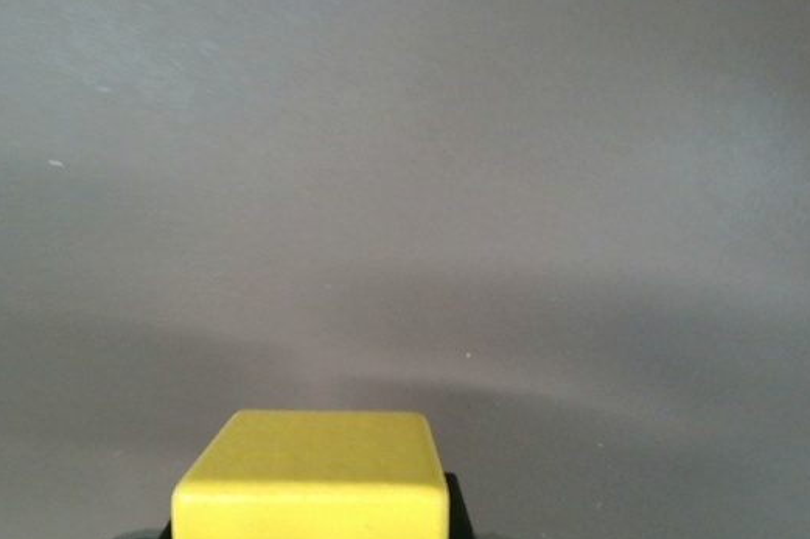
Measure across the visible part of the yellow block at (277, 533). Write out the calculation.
Physical size ≈ 5.0 cm
Edges: (173, 533), (446, 533)
Apparent size = 446 − 173 = 273 px
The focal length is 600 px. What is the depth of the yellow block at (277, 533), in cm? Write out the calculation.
Distance = focal length × physical size ÷ apparent size = 600 × 5.0 ÷ 273 = 11.0 cm
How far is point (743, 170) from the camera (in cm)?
22.1
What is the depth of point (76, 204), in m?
0.23
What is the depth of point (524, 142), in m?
0.22
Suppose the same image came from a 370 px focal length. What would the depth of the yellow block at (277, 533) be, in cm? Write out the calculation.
Distance = focal length × physical size ÷ apparent size = 370 × 5.0 ÷ 273 = 6.8 cm
